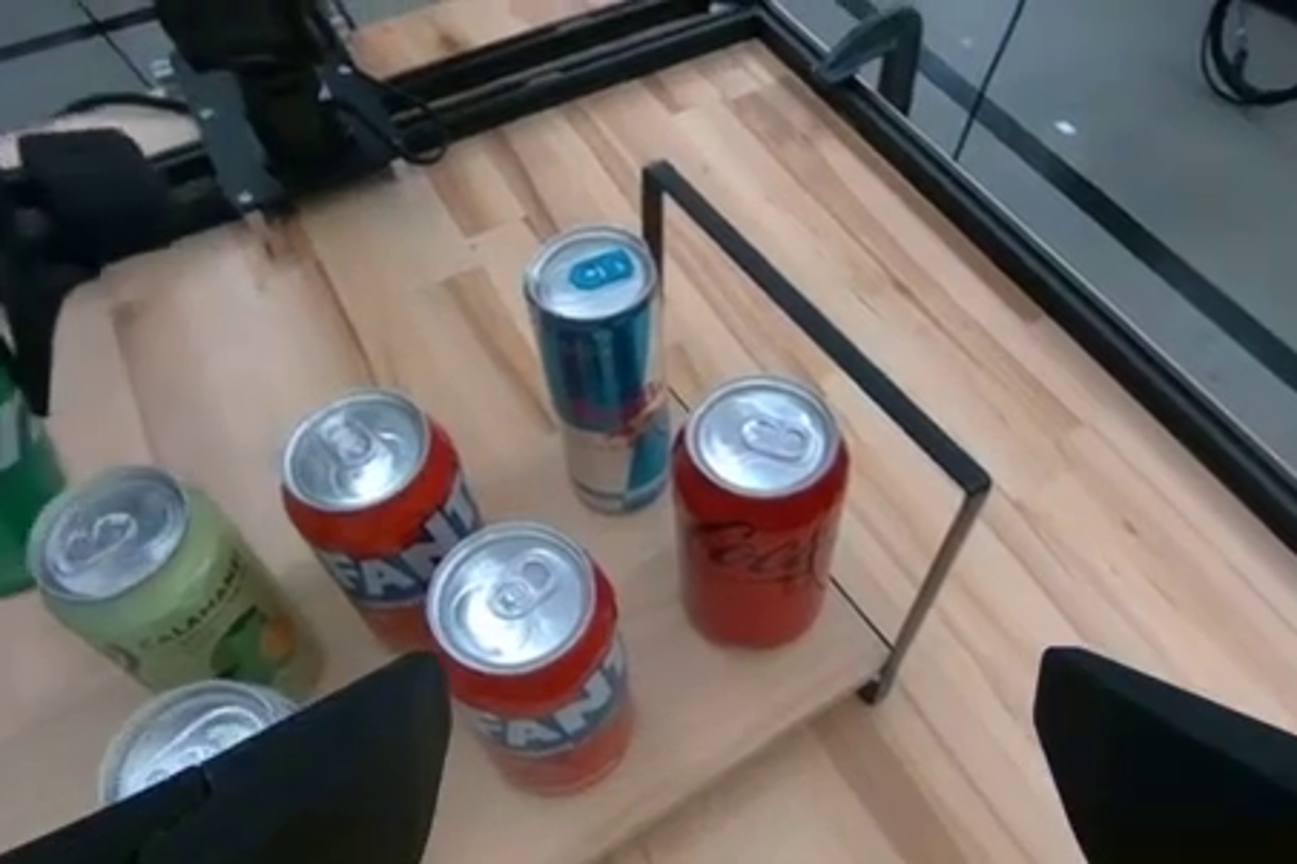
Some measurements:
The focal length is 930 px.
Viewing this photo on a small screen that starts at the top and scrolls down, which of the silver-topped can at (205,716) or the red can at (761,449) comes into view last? the silver-topped can
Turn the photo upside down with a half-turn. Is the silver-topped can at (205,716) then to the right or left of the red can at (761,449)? right
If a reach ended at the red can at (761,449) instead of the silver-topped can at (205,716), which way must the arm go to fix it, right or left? left
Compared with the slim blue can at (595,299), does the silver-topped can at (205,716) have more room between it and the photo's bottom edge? no
